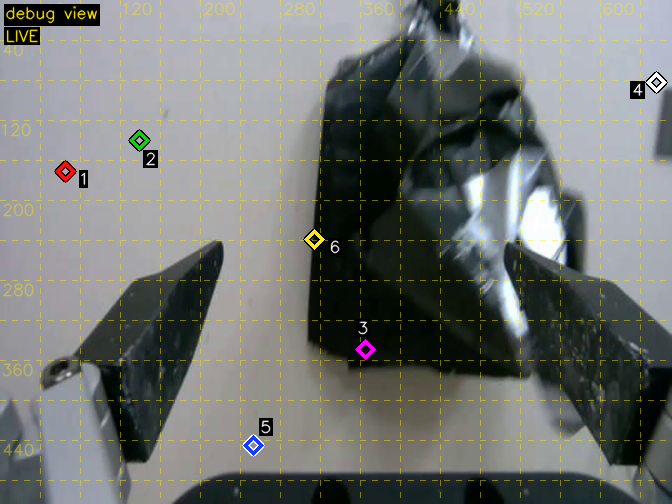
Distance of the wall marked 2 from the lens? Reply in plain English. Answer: It's roughly 41.5 cm from the lens.
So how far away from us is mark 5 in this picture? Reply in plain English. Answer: Roughly 51.1 cm from the viewpoint.
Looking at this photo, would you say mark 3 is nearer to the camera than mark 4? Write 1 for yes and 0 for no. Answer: 1
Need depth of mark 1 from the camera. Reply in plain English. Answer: Estimated at 40.2 cm.
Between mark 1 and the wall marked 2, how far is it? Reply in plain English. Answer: About 8.8 cm, straight-line.
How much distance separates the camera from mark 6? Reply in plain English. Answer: Somewhere near 47.0 cm.
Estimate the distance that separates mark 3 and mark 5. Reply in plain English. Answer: The distance is about 20.6 cm.
